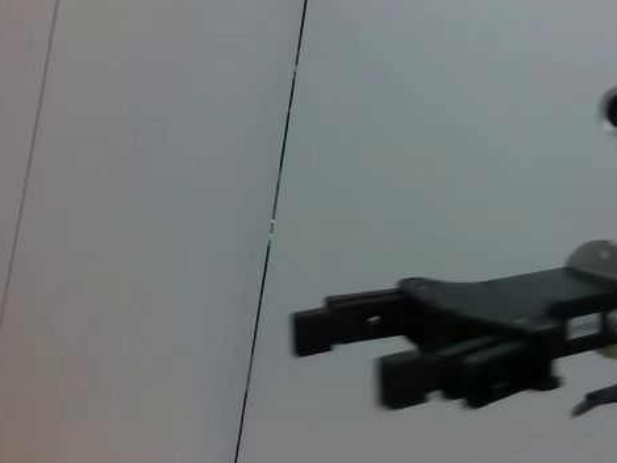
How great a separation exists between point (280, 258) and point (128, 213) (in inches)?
11.11

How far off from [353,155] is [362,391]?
27.3cm

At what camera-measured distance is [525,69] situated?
2.963 feet

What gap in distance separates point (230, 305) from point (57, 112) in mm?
349

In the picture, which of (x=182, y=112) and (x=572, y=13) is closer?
(x=182, y=112)

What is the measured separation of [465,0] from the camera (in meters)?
0.94

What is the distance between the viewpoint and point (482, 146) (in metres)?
0.90

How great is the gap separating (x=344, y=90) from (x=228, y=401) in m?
0.39

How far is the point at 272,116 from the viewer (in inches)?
37.15

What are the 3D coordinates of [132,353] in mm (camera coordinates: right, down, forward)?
(-162, 112, 730)

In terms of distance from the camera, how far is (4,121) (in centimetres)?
56.2

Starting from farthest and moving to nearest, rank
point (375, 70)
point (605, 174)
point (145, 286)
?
point (375, 70) > point (605, 174) > point (145, 286)

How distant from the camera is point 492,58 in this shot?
916mm

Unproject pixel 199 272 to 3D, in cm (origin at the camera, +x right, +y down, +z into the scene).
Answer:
(-11.3, 4.3, 82.6)

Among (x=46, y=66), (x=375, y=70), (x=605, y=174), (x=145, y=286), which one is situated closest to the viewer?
(x=46, y=66)

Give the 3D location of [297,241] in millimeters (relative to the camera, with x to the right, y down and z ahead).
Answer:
(-12, 12, 951)

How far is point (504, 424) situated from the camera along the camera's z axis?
849 mm

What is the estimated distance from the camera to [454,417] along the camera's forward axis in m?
0.86

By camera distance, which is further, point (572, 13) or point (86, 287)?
point (572, 13)

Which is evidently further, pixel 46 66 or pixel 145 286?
pixel 145 286

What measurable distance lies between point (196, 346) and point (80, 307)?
19.7 cm

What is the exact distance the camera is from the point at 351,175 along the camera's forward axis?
0.94 meters

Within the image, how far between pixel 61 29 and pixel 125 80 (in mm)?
87
